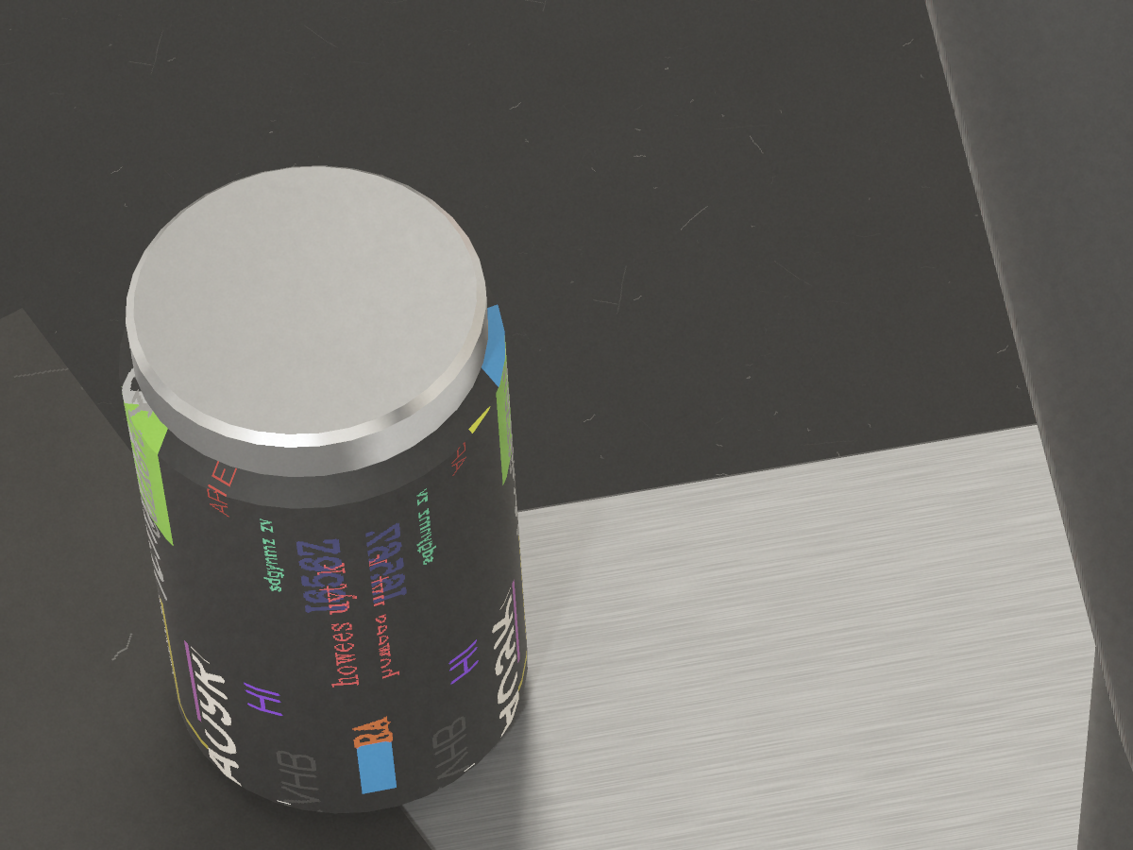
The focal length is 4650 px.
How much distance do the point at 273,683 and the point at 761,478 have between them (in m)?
0.168

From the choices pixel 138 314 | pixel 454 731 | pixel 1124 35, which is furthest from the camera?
pixel 454 731

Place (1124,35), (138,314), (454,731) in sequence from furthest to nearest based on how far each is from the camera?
(454,731) → (138,314) → (1124,35)

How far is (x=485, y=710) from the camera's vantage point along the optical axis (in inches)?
44.54

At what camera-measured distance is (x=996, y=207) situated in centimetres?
75.2

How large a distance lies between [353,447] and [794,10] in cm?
156.2

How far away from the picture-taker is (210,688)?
43.85 inches

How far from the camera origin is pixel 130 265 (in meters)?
2.468

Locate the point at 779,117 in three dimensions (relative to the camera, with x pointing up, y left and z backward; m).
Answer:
(0.166, -0.115, -2.515)

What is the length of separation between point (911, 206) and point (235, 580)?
4.726 feet

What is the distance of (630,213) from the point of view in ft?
8.129

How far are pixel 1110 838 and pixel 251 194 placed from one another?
0.283 meters

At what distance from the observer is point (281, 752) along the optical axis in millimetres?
1119

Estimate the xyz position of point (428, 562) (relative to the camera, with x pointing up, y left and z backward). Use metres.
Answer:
(-0.031, 0.032, -1.066)

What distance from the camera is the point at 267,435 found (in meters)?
1.024

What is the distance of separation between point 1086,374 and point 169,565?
368mm

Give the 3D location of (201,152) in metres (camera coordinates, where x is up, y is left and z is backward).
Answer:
(0.147, 0.197, -2.514)

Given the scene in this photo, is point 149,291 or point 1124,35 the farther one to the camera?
point 149,291

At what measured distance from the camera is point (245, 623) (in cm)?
107.9

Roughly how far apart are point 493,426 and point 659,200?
1430mm

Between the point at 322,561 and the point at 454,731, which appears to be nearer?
the point at 322,561

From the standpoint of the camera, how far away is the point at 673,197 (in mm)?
2483

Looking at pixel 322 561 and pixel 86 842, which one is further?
pixel 86 842
